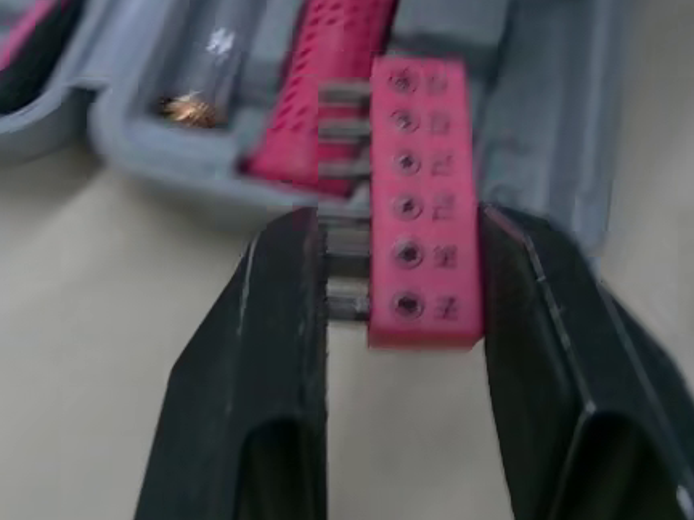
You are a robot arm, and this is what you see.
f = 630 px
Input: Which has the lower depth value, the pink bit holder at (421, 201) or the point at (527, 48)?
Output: pink bit holder at (421, 201)
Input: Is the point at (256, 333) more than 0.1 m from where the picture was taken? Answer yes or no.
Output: No.
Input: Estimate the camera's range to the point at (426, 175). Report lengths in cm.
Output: 9.8
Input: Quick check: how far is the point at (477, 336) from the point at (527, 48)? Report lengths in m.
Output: 0.120
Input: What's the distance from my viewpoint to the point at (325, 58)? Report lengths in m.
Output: 0.151
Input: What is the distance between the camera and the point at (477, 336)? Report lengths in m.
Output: 0.087
